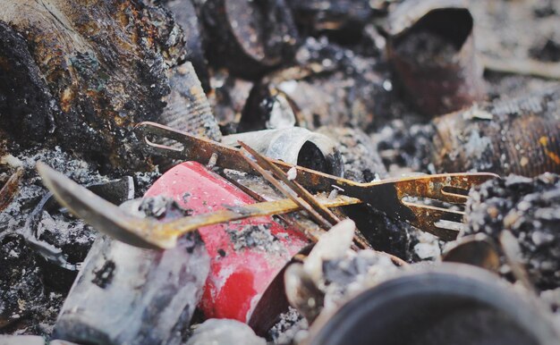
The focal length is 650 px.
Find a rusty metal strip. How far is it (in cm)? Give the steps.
Position in the image: (292, 185)
Edges: (240, 141), (337, 222)
Size in pixels = √((337 − 240)² + (222 − 141)²) = 126 px
True size ≈ 6.2 cm
Depth = focal length × true size ÷ size in pixels = 650 × 6.2 ÷ 126 = 32.0 cm
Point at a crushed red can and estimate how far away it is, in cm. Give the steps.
Position in the image: (231, 240)
Edges: (186, 162), (261, 296)
Size in pixels = √((261 − 186)² + (296 − 162)²) = 154 px
True size ≈ 7.1 cm
Depth = focal length × true size ÷ size in pixels = 650 × 7.1 ÷ 154 = 30.0 cm
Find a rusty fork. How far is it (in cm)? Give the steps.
Position in the image: (381, 195)
Edges: (140, 136), (462, 206)
Size in pixels = √((462 − 140)² + (206 − 136)²) = 330 px
True size ≈ 17.1 cm
Depth = focal length × true size ÷ size in pixels = 650 × 17.1 ÷ 330 = 33.7 cm
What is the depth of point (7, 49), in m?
0.329
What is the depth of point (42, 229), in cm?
32.6
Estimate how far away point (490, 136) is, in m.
0.448
